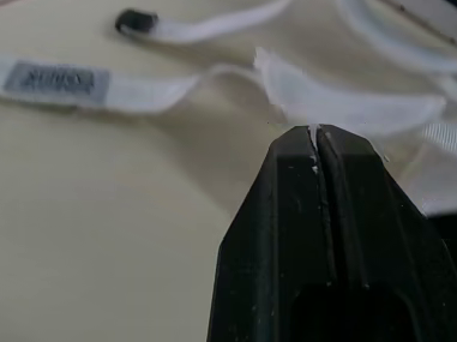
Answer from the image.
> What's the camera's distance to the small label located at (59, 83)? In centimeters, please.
About 19.1 centimetres
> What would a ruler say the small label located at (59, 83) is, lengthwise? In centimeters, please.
About 3.8 centimetres
